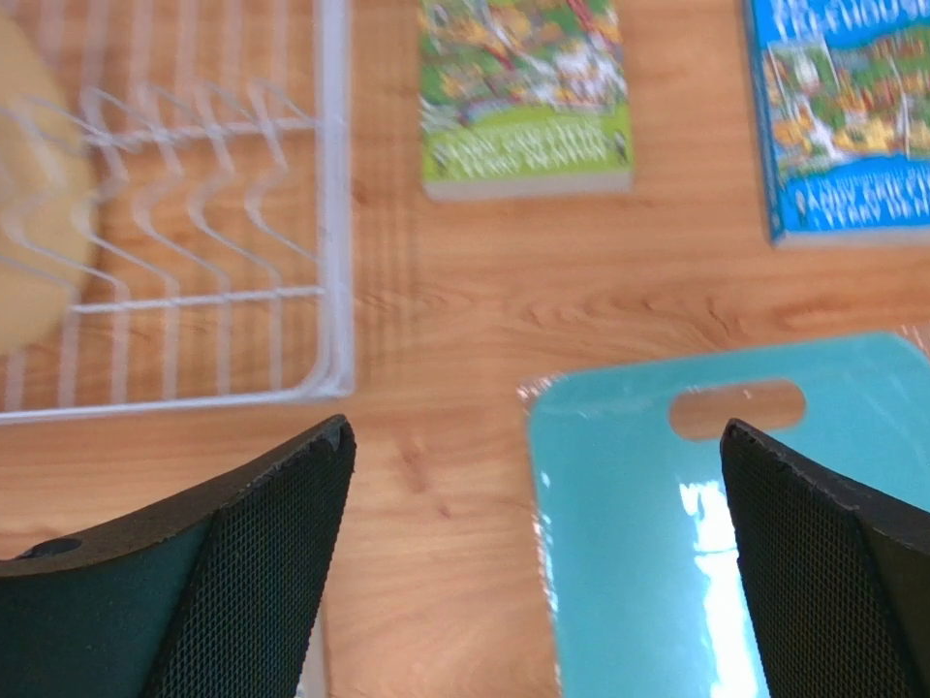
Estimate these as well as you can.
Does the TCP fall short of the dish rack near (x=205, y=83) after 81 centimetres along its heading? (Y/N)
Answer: N
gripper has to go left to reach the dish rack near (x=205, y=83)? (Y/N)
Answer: Y
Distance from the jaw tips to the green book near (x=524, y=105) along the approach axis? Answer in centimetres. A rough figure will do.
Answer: Roughly 29 centimetres
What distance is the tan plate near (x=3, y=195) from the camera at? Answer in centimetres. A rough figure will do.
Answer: Roughly 34 centimetres
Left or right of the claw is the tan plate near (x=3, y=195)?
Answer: Left
